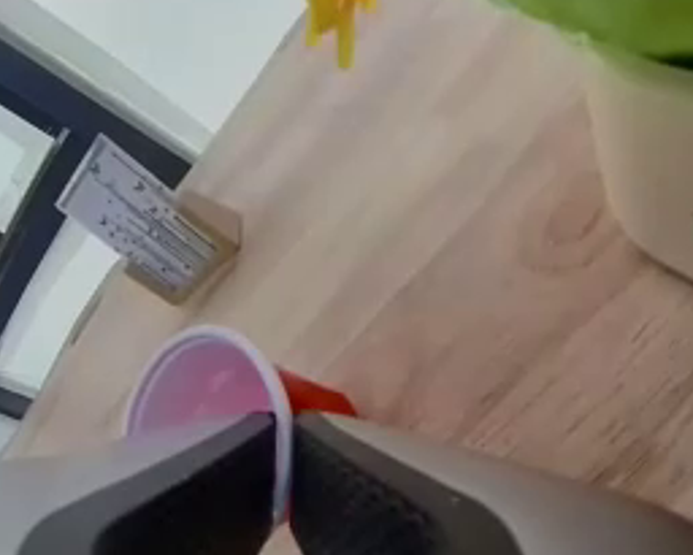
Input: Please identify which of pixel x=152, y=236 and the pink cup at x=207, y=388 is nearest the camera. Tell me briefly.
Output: the pink cup at x=207, y=388
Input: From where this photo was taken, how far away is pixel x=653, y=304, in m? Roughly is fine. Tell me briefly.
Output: 0.12 m or so.
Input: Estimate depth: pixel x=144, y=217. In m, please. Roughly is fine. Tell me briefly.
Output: 0.32 m.
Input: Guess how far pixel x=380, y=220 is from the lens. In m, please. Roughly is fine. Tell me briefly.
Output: I'd say 0.23 m.
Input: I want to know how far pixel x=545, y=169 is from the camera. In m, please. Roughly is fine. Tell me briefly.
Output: Pixel x=545, y=169 sits about 0.17 m away.
